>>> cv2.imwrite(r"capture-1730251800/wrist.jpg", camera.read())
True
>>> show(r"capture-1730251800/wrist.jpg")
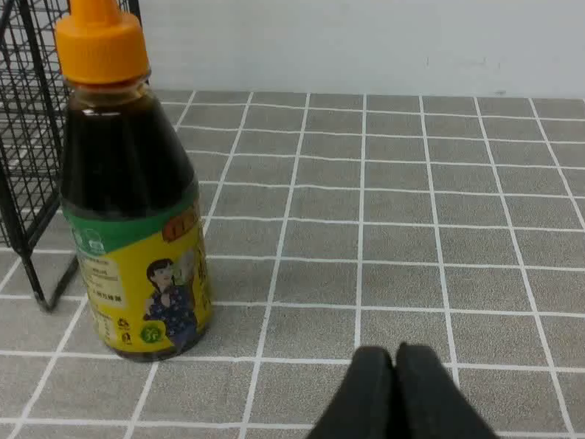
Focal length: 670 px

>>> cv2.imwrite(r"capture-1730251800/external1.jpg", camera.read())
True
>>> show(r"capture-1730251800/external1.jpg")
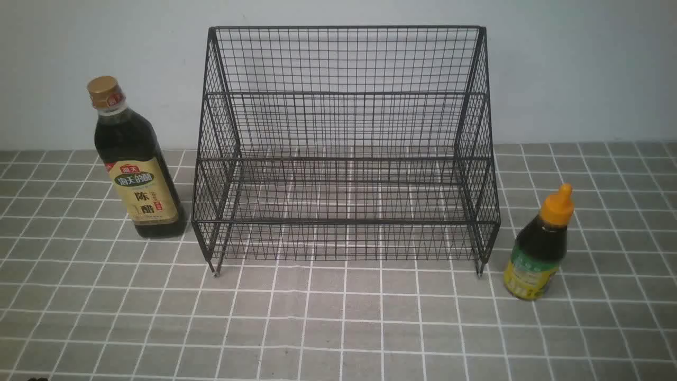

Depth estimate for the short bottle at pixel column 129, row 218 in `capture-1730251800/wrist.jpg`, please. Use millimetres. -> about 279 mm
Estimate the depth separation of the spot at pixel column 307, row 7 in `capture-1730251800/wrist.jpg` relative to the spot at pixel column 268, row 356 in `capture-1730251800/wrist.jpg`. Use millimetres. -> about 220 mm
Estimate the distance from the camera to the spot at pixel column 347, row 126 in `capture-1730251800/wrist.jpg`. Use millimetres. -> about 537 mm
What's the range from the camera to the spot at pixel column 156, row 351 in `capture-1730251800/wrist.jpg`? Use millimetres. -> about 329 mm
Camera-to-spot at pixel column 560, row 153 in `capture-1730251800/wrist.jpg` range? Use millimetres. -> about 495 mm
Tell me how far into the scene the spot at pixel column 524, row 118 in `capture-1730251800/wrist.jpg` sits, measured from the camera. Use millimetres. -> about 544 mm
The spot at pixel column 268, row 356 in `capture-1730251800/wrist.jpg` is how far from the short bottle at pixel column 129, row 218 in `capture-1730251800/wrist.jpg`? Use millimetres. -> about 101 mm
